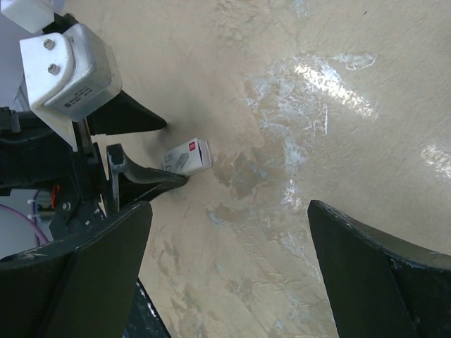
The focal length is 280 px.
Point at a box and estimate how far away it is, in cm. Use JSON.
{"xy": [190, 158], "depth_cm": 28.5}
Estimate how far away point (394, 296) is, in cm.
7.2
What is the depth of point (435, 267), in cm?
6.1
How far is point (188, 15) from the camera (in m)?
0.324
